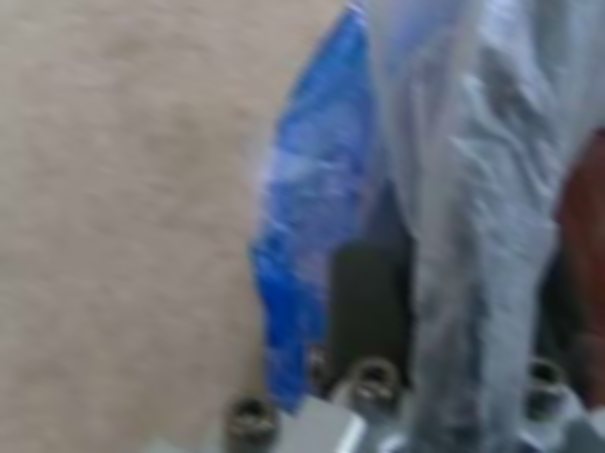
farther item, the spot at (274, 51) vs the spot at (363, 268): The spot at (274, 51)
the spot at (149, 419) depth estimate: 33 centimeters
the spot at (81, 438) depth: 32 centimeters
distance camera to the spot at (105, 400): 32 centimeters
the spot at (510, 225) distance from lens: 10 centimeters
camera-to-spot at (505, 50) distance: 9 centimeters
